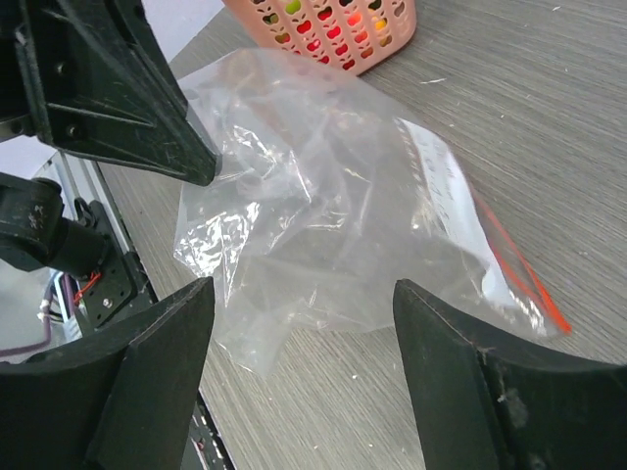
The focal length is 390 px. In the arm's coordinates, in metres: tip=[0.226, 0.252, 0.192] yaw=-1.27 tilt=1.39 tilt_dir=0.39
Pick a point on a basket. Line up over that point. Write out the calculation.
Basket: at (349, 34)
Going straight down, the gripper lands at: (402, 364)
Error right in the picture: about 0.000 m
Error up in the picture: about 0.295 m
Picture right, in the arm's axes = (cos(yaw), sin(yaw)) = (cos(-1.27), sin(-1.27)) = (0.296, -0.955)
Picture up, in the arm's axes = (-sin(yaw), cos(yaw)) = (0.955, 0.296)
Move = error right * picture right + error up * picture up = 0.000 * (0.296, -0.955) + 0.295 * (0.955, 0.296) = (0.282, 0.087) m
Goal = tip + move = (0.226, 0.252) + (0.282, 0.087) = (0.508, 0.339) m
Distance to move = sqrt(0.282^2 + 0.087^2) = 0.295 m
Lined up already (within 0.02 m)? 0.295 >= 0.02, so no
